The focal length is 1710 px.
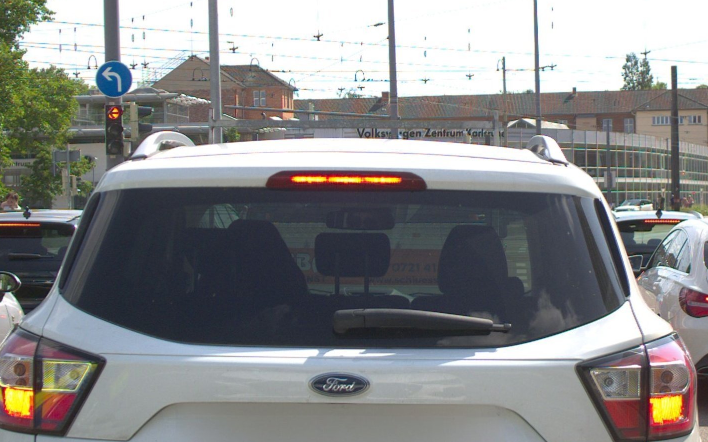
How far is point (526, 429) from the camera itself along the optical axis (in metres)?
3.56

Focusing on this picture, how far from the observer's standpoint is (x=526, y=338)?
3.58m

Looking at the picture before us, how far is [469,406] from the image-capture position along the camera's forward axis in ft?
11.5

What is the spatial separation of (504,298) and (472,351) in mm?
160

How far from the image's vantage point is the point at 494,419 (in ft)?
11.8

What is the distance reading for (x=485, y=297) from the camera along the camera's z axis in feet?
11.7

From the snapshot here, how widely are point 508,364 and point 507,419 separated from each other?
12 centimetres

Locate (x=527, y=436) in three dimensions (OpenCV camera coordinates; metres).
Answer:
(0.36, 0.45, 3.57)

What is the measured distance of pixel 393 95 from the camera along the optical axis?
7246 cm

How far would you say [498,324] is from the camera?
3.54 m

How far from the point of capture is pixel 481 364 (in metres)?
3.57

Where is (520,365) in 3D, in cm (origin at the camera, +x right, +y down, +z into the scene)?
(35, 30, 361)

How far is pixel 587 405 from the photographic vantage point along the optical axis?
3608mm

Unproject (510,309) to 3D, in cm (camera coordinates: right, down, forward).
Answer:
(32, 18, 350)
